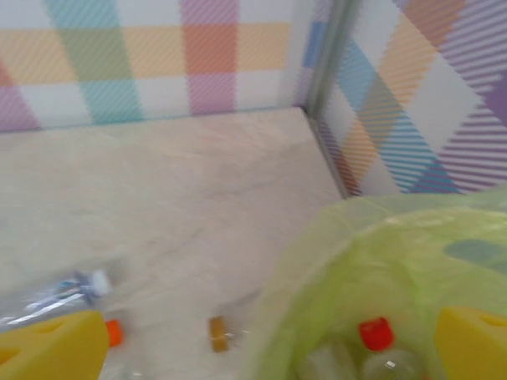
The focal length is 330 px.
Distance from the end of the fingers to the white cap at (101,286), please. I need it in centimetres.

Something like 36.4 cm.

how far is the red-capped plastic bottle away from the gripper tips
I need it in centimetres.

Around 27.5 cm, I'd say.

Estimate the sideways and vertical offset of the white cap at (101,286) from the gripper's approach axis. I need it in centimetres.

Move the gripper 19.7 cm left and 19.2 cm down.

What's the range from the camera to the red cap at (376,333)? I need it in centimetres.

I'd say 29.2 cm.

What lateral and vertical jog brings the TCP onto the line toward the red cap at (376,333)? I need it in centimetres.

Adjust 9.9 cm right and 16.2 cm down.

